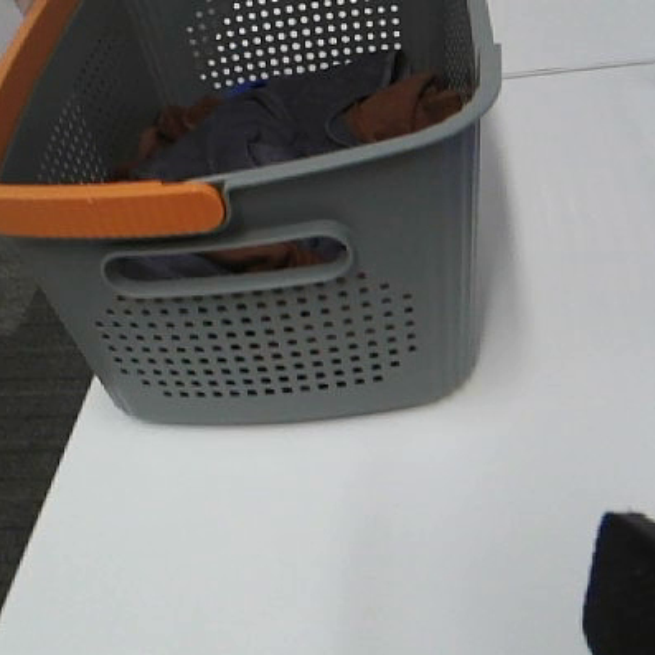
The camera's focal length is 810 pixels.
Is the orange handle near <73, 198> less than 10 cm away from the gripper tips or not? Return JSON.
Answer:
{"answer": false}
